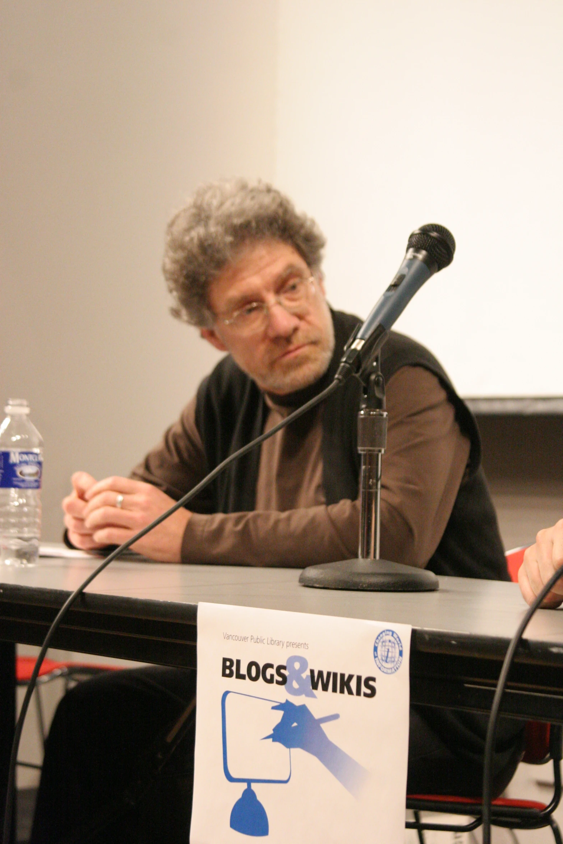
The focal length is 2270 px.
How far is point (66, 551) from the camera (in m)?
2.717
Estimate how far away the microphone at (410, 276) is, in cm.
225.3
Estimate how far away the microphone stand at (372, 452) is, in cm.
228.1
